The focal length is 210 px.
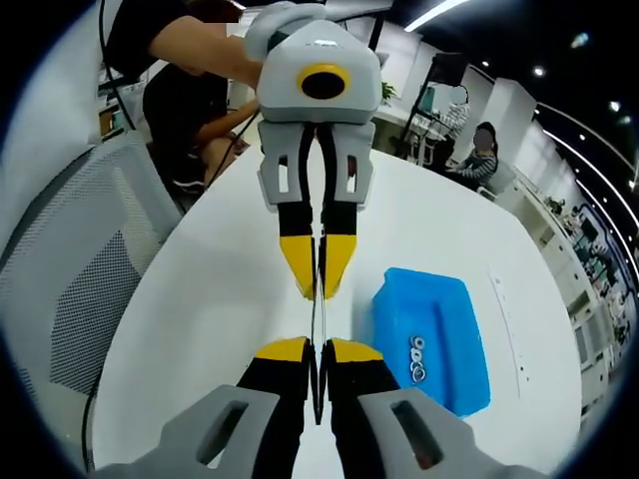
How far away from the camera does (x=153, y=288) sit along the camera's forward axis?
18.2cm

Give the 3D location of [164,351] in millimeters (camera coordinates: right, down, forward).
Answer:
(-154, 106, 142)

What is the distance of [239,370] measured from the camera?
0.156m

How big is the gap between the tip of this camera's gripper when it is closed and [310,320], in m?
0.089

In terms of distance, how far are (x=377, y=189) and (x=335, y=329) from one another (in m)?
0.337

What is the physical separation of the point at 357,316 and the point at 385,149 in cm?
261.6

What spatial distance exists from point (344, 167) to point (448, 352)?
246 millimetres

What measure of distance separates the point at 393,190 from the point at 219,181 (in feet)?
1.235

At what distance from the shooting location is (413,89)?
9.813 feet

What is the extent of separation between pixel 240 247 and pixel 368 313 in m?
0.178

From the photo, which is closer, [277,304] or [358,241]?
[277,304]

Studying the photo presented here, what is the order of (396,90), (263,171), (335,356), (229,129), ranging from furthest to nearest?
(396,90) > (229,129) > (263,171) > (335,356)

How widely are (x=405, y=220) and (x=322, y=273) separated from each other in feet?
0.993

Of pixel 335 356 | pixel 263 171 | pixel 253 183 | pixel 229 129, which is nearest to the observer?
pixel 335 356

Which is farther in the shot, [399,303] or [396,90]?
[396,90]

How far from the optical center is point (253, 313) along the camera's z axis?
201 millimetres

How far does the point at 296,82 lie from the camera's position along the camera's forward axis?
8.9 cm

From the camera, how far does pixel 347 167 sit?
13.4 centimetres

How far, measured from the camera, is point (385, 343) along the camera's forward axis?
180 millimetres

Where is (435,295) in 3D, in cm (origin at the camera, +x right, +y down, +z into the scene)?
(15.0, 7.0, 24.2)

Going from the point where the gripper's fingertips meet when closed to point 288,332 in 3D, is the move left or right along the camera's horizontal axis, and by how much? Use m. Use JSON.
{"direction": "left", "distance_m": 0.038}

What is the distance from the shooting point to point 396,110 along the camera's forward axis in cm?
225.0

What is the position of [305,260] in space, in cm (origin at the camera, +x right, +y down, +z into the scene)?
(-1.1, 1.1, 13.4)

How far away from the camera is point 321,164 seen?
0.472 meters

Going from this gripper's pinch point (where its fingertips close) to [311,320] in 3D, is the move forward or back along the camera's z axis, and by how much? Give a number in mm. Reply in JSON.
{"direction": "forward", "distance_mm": 85}

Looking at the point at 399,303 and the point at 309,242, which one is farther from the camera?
the point at 399,303

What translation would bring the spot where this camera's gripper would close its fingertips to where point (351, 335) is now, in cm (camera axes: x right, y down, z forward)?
(2.8, 3.7, 8.2)
